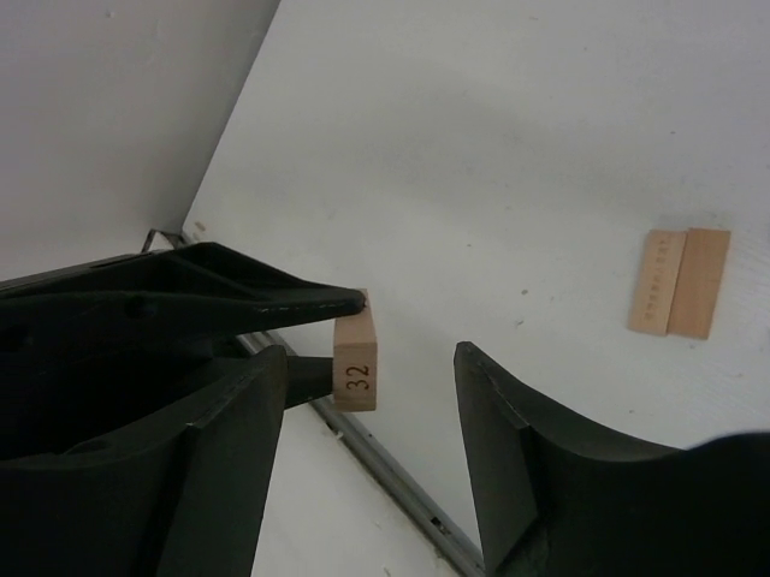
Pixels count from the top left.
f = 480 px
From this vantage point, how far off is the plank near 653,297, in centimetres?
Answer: 33.7
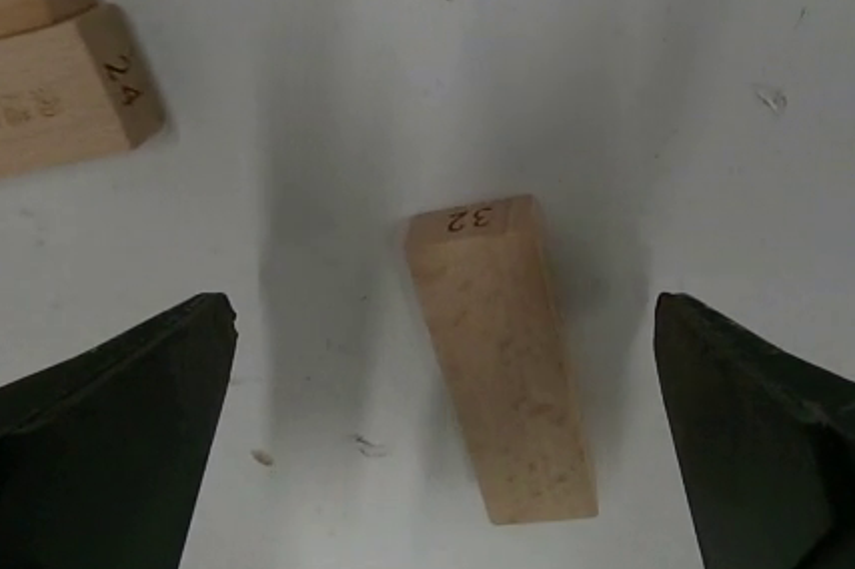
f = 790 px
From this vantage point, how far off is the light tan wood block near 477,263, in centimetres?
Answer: 14.3
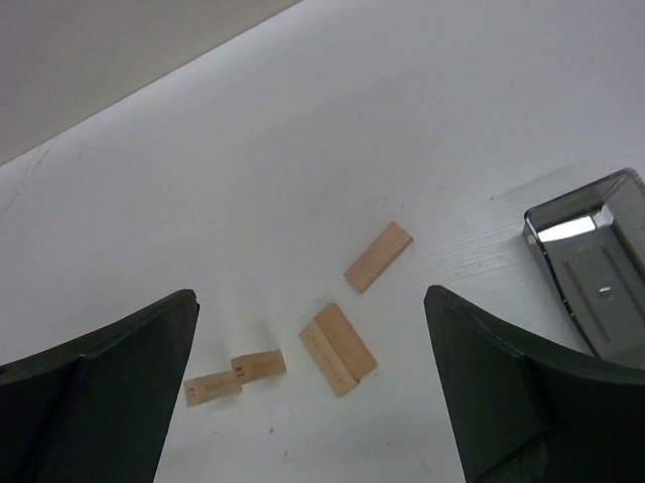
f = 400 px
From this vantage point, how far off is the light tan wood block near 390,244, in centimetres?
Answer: 39.1
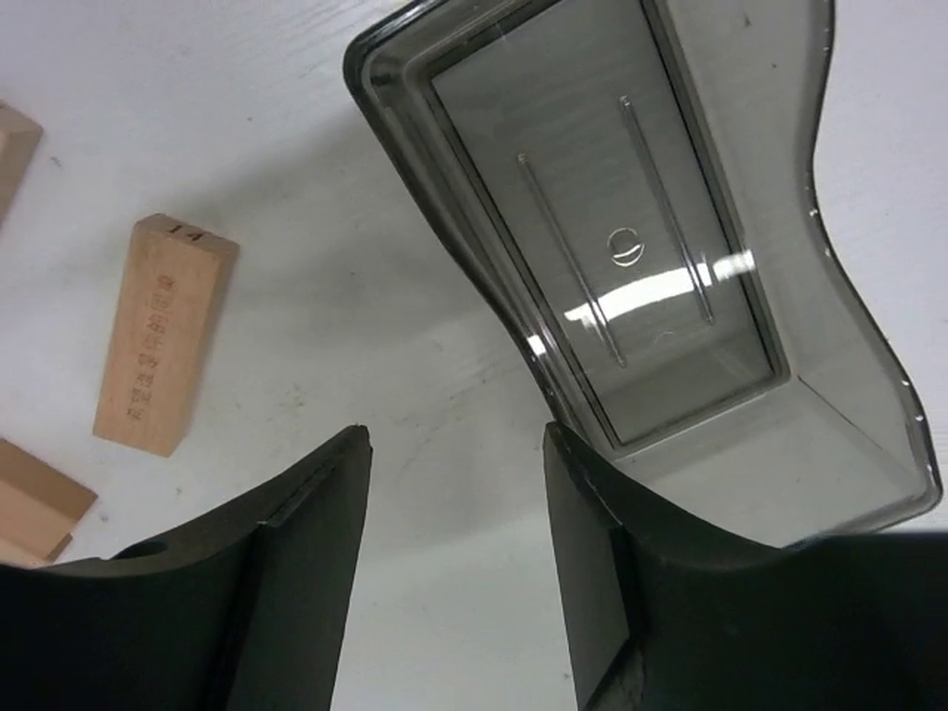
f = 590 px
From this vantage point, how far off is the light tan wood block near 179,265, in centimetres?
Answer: 16.3
